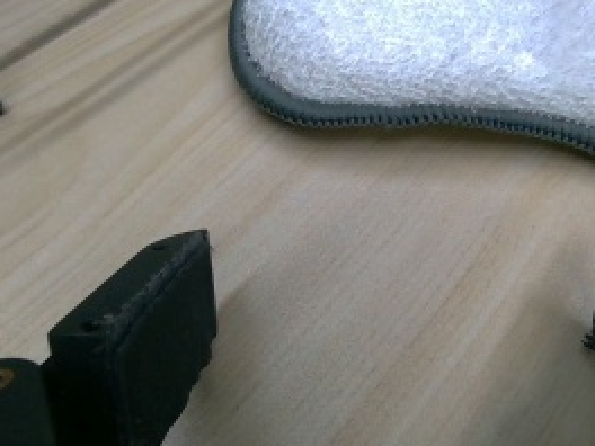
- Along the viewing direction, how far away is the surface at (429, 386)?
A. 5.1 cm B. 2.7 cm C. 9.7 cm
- C
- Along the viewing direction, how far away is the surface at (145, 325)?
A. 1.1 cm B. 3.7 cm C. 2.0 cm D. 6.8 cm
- D
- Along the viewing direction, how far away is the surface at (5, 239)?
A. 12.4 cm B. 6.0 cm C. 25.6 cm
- A
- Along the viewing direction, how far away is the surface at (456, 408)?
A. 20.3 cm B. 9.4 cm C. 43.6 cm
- B
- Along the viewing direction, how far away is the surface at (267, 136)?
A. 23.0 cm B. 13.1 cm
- B
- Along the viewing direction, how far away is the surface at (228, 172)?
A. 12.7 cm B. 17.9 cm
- A
